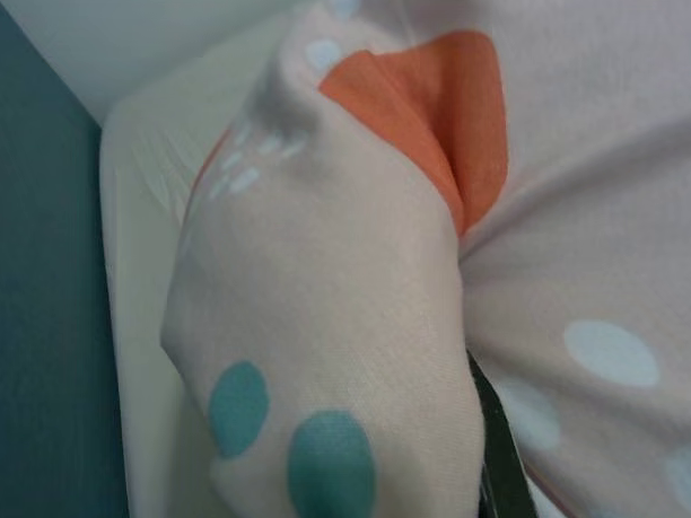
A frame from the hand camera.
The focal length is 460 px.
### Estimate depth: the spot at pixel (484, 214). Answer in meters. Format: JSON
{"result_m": 0.101}

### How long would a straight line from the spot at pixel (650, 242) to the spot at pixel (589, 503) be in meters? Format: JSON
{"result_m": 0.048}

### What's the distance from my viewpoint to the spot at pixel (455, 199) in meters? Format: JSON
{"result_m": 0.094}

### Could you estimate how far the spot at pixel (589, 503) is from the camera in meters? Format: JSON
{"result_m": 0.074}

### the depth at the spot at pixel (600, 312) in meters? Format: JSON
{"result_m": 0.083}

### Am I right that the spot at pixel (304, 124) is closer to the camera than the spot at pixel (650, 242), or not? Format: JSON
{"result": false}

